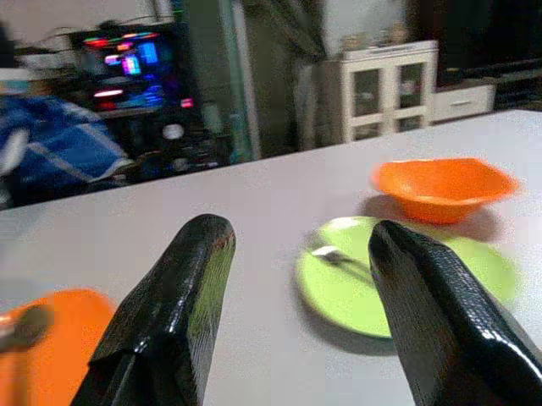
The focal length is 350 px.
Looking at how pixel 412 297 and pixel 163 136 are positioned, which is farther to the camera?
pixel 163 136

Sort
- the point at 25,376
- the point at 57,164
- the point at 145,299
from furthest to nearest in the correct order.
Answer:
the point at 57,164, the point at 25,376, the point at 145,299

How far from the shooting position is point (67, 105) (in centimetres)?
90.2

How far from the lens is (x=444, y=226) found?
1.510 ft

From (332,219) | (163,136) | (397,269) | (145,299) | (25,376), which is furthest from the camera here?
(163,136)

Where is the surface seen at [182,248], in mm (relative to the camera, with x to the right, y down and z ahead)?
(-21, 10, 78)

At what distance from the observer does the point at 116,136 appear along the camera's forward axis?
1.075 m

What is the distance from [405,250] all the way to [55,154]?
96.4 centimetres

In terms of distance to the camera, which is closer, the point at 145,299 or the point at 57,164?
the point at 145,299

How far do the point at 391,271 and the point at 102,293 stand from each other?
405 mm

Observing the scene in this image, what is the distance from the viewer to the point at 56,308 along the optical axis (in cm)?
37.5

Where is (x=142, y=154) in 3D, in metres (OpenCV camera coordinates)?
(-0.400, -0.147, 1.053)

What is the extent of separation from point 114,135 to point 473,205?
1.008 metres

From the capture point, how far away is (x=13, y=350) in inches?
13.02

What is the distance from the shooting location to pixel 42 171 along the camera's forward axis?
0.840 metres

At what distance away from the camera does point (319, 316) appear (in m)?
0.335

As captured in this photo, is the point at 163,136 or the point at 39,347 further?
the point at 163,136

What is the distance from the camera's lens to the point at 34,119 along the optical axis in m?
0.846

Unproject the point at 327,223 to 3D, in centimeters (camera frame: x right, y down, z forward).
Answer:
(7.3, 2.9, 47.5)

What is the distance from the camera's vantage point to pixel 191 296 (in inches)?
2.55

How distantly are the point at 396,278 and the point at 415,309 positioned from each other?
0.012 meters

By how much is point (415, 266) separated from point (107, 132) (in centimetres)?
102.3
